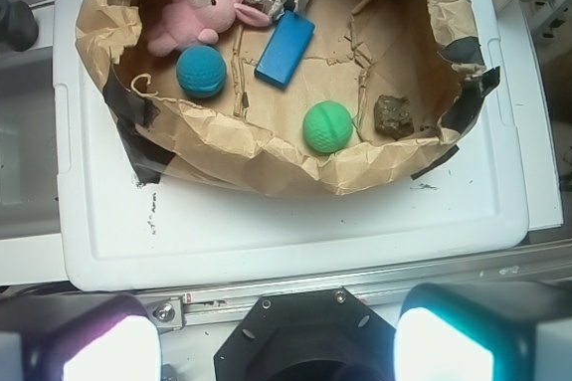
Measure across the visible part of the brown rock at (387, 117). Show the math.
True size ≈ 2.8 cm
Edges: (374, 117), (411, 117)
Size in pixels = 411 − 374 = 37 px
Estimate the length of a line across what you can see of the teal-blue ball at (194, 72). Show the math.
True size ≈ 3.7 cm
Edges: (176, 72), (226, 72)
Size in pixels = 226 − 176 = 50 px
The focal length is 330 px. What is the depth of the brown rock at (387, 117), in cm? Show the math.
Depth = focal length × true size / size in pixels = 330 × 2.8 / 37 = 25.0 cm
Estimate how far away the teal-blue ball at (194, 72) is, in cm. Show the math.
Depth = focal length × true size / size in pixels = 330 × 3.7 / 50 = 24.4 cm
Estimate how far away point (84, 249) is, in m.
0.26
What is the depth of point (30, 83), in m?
0.28
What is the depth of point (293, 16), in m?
0.26
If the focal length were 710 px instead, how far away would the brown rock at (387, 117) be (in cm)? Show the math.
Depth = focal length × true size / size in pixels = 710 × 2.8 / 37 = 53.7 cm
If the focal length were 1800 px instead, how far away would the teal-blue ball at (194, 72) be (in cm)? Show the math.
Depth = focal length × true size / size in pixels = 1800 × 3.7 / 50 = 133.2 cm
